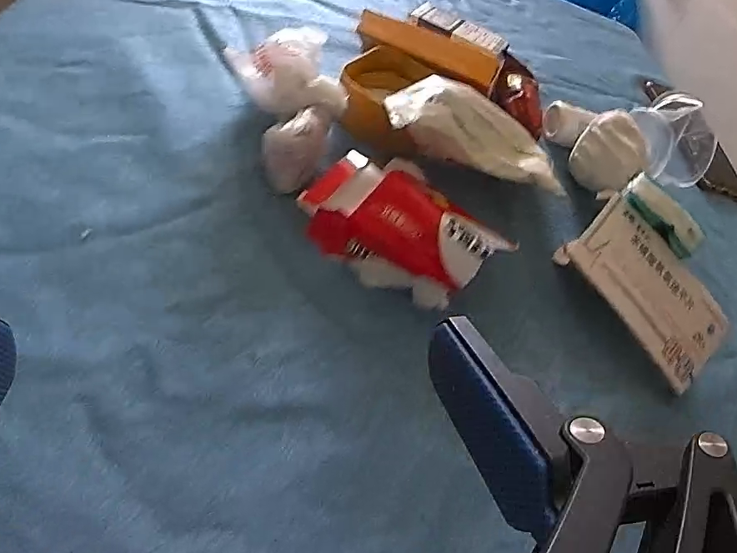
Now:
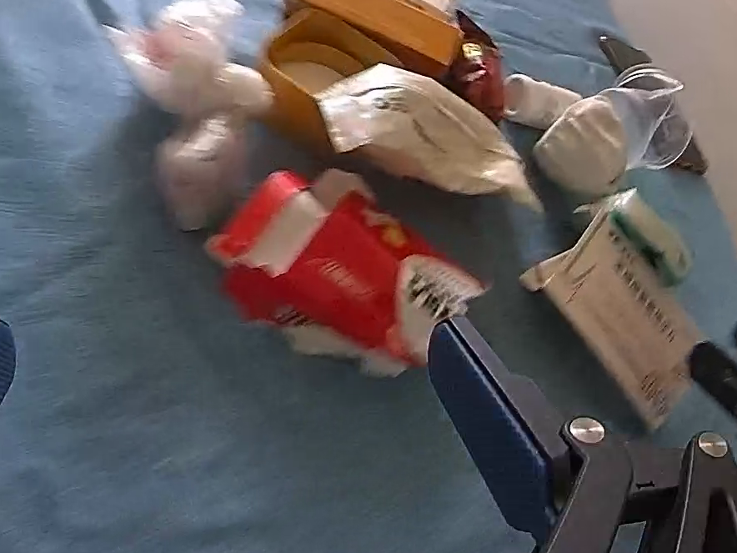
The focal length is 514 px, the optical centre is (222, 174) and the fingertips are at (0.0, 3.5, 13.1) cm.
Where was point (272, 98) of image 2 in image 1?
[349, 101]
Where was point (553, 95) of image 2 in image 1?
[585, 118]
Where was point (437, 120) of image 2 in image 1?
[474, 118]
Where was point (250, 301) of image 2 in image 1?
[326, 240]
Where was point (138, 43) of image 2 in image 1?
[246, 59]
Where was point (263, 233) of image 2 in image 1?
[338, 189]
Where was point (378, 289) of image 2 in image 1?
[424, 229]
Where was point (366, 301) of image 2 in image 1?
[415, 238]
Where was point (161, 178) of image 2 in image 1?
[263, 156]
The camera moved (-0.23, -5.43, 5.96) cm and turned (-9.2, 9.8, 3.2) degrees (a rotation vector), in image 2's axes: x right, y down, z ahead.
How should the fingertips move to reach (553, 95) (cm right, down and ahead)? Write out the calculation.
Same point in image 1: (585, 118)
Lens distortion: too large to triangulate
Estimated depth ~ 27.0 cm
Right of the camera ~ 20.6 cm
Down from the camera ~ -4.9 cm
Offset = (right, down, depth) - fingertips = (20.6, -4.9, 27.0) - (0.0, 3.5, 13.1) = (20.6, -8.4, 13.9) cm
Is that point where the fingertips would close? no
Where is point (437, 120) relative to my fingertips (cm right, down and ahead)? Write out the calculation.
Same point in image 1: (474, 118)
Lens distortion: large, but it has little effect on this depth
Without the rotation = (474, 118) rotated by (9.2, -9.8, -3.2) degrees = (373, 27)
Shift in y = 27 - 120 = -93 px
Pixels from centre = 27 - 174 = -147 px
Depth = (focal length * move down - pixels from centre * move ahead) / shift = (514 * (-5.43) - (-147) * 5.96) / (-93) = (-2791.02 - (-876.12)) / (-93) = -1914.9 / (-93) = 20.6 cm
Right of the camera ~ 9.2 cm
Down from the camera ~ -2.3 cm
Offset = (right, down, depth) - fingertips = (9.2, -2.3, 20.6) - (0.0, 3.5, 13.1) = (9.2, -5.8, 7.5) cm
Is that point where the fingertips would close? no
